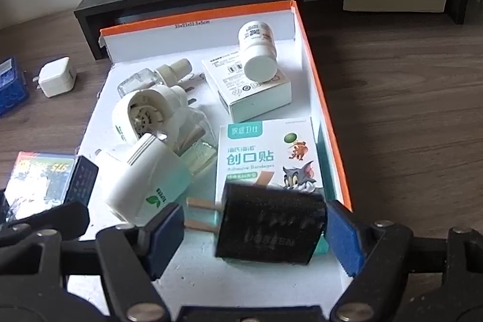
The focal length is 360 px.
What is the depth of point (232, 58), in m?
0.338
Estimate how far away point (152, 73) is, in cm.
33.4
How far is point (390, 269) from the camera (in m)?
0.069
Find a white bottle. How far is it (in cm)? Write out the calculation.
Pixel: (254, 36)
Edge pixels: (239, 53), (275, 49)
Size in pixels = √((275 - 239)² + (53 - 49)²) = 36 px
True size ≈ 3.1 cm
Depth = focal length · true size / size in pixels = 360 · 3.1 / 36 = 31.0 cm
